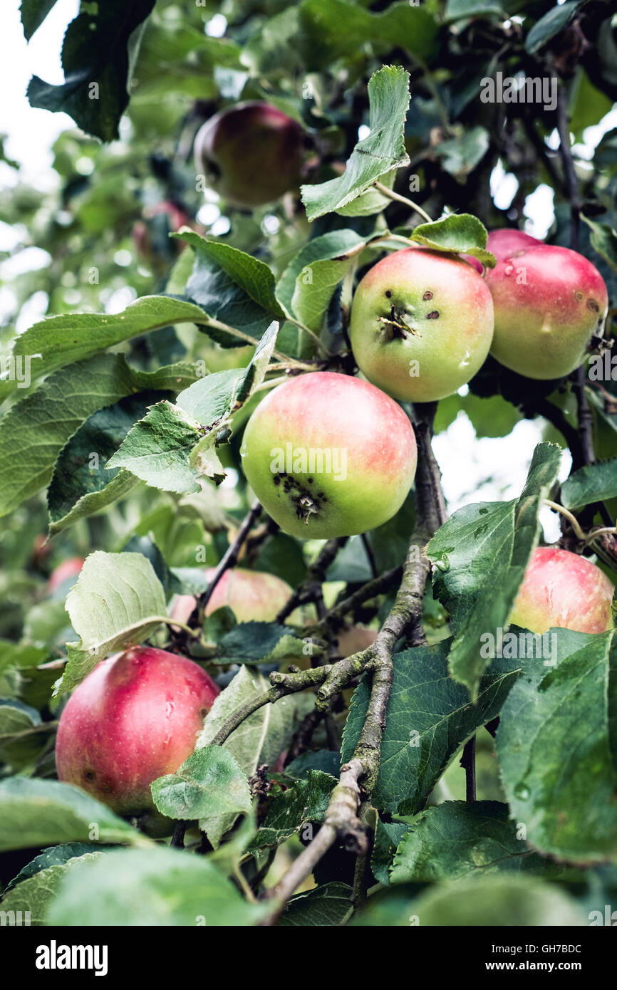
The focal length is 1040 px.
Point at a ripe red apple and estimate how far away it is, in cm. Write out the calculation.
Location: (330, 454)
Edge pixels: (243, 446), (415, 464)
Apparent size = sqrt((415 - 243)^2 + (464 - 446)^2) = 173 px
True size: about 7.0 cm
Depth = focal length * true size / apparent size = 1040 * 7.0 / 173 = 42.1 cm
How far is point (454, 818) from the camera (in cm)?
37.5
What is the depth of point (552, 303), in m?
0.47
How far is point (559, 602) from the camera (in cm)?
42.2
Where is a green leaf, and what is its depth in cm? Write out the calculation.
Location: (488, 564)
Edge pixels: (452, 675), (540, 444)
Apparent size = sqrt((540 - 452)^2 + (675 - 444)^2) = 247 px
True size: about 8.9 cm
Depth = focal length * true size / apparent size = 1040 * 8.9 / 247 = 37.5 cm
